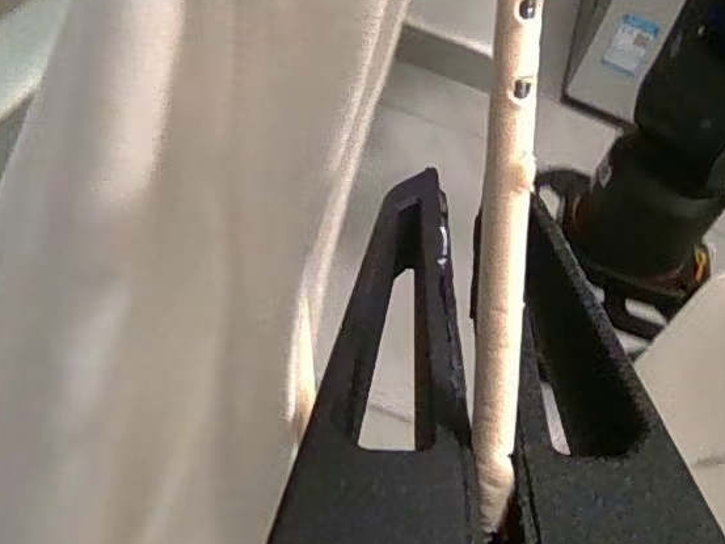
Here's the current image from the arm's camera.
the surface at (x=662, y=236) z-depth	525 mm.
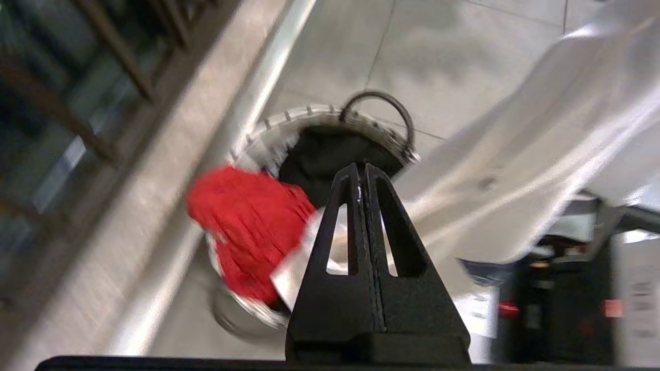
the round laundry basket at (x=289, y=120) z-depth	606 mm.
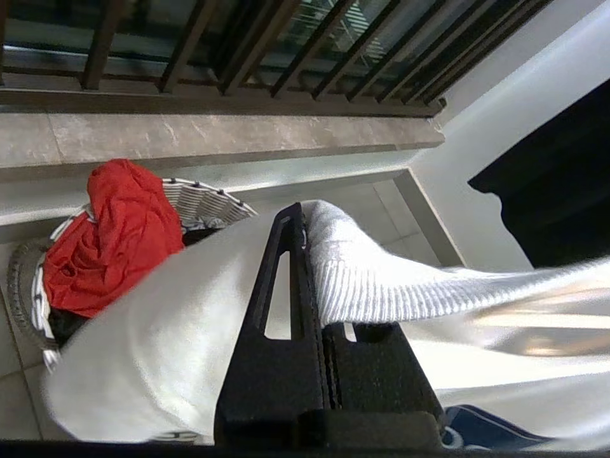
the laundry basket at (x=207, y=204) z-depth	687 mm.
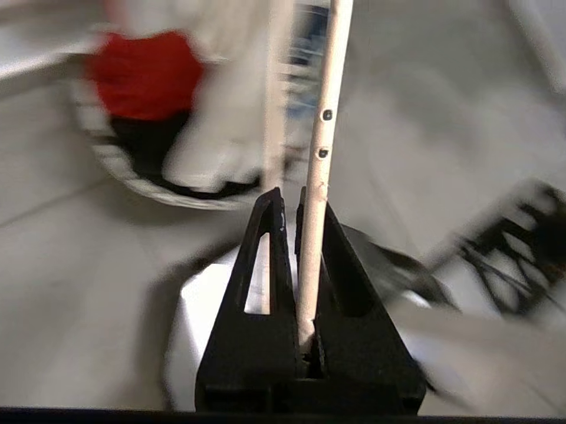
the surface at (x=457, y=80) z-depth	1211 mm.
